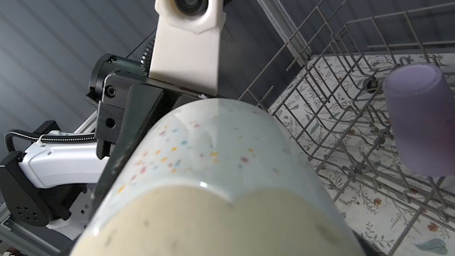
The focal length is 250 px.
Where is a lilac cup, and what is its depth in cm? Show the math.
Location: (437, 146)
Opposite edges: (399, 67), (449, 174)
Apparent span = sqrt((449 - 399)^2 + (174 - 67)^2) = 118 px
Real span ≈ 14.4 cm
Distance = focal length * real span / apparent span = 250 * 14.4 / 118 = 30.5 cm
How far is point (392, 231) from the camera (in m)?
0.366
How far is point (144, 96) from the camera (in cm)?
14.6
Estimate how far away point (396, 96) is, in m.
0.302
